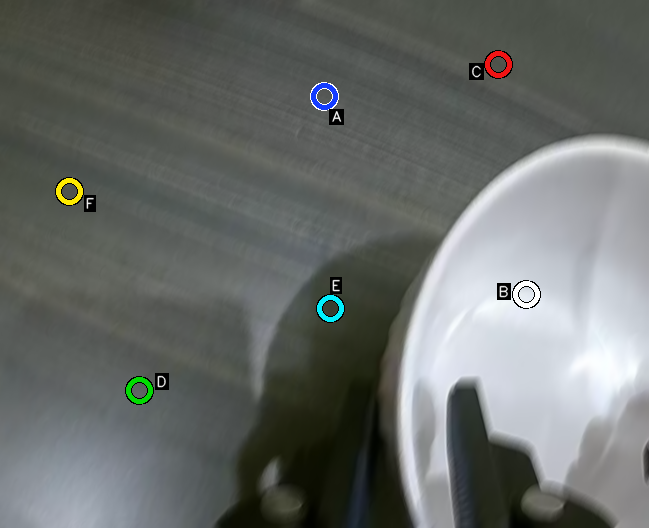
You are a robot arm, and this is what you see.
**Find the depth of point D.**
It's roughly 17.1 cm from the lens.

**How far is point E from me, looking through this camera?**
18.8 cm.

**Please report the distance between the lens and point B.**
Close to 15.2 cm.

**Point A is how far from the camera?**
Maybe 20.8 cm.

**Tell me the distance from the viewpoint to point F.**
It's roughly 18.3 cm from the lens.

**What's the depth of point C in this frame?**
About 22.6 cm.

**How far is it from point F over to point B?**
Around 16.2 cm.

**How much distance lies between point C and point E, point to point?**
Estimated: 13.7 cm.

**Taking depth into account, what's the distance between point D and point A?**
13.0 cm or so.

